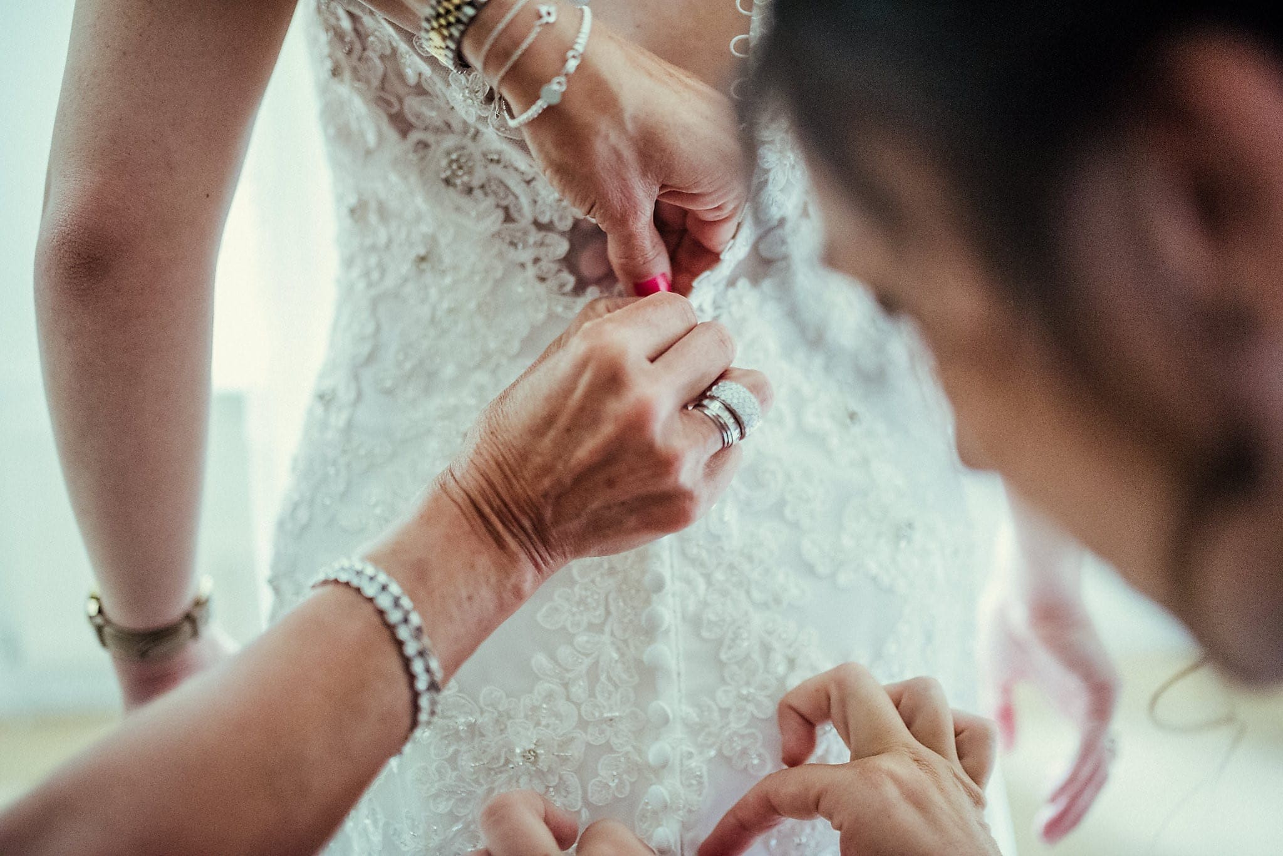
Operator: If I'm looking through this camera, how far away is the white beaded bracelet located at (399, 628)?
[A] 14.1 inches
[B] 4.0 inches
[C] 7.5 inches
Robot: A
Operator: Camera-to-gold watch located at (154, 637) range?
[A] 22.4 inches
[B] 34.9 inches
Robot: A
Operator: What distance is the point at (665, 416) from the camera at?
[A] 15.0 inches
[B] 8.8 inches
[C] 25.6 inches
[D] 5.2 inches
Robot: A
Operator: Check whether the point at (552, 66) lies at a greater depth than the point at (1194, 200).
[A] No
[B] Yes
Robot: B
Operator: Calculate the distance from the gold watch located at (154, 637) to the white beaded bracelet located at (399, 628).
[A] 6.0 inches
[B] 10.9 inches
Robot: B
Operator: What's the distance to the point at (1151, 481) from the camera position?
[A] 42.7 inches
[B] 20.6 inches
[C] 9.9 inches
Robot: C
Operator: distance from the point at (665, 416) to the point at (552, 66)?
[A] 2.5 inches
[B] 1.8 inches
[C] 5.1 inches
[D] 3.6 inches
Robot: C
